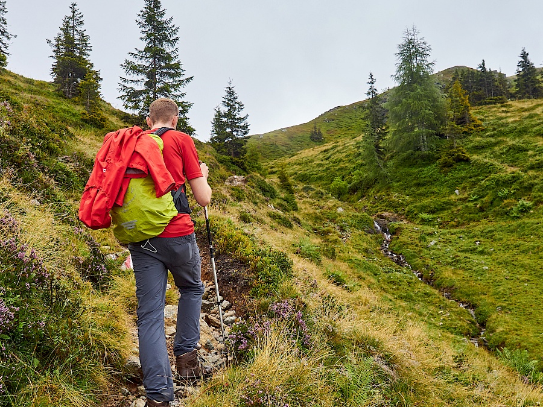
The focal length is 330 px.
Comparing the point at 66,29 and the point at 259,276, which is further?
the point at 66,29

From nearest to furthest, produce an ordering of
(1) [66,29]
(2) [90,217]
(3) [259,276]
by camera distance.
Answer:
(2) [90,217] → (3) [259,276] → (1) [66,29]

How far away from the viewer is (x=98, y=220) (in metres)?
2.92

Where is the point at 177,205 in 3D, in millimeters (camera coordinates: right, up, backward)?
(-997, -25, -3408)

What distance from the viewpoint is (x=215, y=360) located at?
431 centimetres

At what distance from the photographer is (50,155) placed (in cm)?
783

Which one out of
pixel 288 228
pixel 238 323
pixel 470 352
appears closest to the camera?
pixel 238 323

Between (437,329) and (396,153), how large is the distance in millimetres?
32270

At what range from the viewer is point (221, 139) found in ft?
120

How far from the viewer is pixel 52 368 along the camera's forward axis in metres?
2.89

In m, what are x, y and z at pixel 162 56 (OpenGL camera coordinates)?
(-7.76, 10.27, -23.55)

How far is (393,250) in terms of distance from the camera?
23.5 metres

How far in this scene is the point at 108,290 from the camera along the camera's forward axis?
4.86 meters

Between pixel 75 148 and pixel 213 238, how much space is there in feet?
17.6

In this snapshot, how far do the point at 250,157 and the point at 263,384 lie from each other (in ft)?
113

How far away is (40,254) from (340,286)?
984cm

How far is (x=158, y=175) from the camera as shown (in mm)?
3015

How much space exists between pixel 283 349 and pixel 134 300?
241 cm

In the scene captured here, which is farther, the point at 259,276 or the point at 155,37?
the point at 155,37

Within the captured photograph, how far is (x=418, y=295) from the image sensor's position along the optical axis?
53.8 ft

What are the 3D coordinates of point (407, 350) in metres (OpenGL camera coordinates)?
(2.48, -2.74, -6.35)

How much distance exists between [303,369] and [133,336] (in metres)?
2.28

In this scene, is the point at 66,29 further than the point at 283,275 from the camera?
Yes
